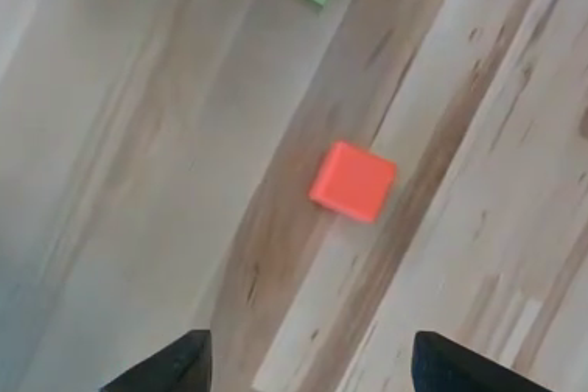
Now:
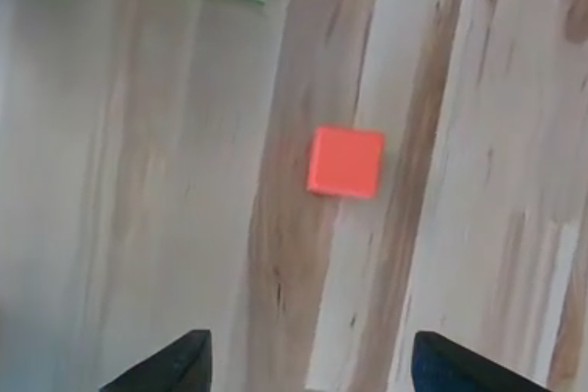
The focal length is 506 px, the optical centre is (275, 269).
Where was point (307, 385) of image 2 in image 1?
[254, 384]
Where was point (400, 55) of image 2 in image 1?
[430, 98]
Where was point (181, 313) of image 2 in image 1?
[153, 283]
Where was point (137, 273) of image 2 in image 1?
[119, 228]
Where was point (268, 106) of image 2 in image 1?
[294, 106]
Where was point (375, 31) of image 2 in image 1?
[414, 68]
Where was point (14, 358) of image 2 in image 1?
out of view
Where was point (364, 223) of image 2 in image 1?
[352, 245]
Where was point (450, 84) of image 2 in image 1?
[467, 140]
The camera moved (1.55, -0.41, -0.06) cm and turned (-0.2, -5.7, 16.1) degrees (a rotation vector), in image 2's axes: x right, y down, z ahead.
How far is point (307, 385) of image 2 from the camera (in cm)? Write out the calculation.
Match in image 1: (254, 384)
Lens distortion: small
Without the rotation = (254, 384) rotated by (0.2, 5.7, -16.1) degrees = (336, 377)
Shift in x = 336 - 307 = 29 px
Pixels from centre = 336 - 275 = 61 px
Depth = (focal length * move right - pixels from centre * move ahead) / shift = (506 * 1.55 - 61 * (-0.06)) / 29 = (784.3 - (-3.66)) / 29 = 787.96 / 29 = 27.2 cm
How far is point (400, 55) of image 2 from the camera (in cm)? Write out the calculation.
Match in image 1: (430, 98)
Lens distortion: small
Without the rotation = (430, 98) rotated by (0.2, 5.7, -16.1) degrees = (430, 46)
Shift in x = 430 - 400 = 30 px
Pixels from centre = 430 - 275 = 155 px
Depth = (focal length * move right - pixels from centre * move ahead) / shift = (506 * 1.55 - 155 * (-0.06)) / 30 = (784.3 - (-9.3)) / 30 = 793.6 / 30 = 26.5 cm
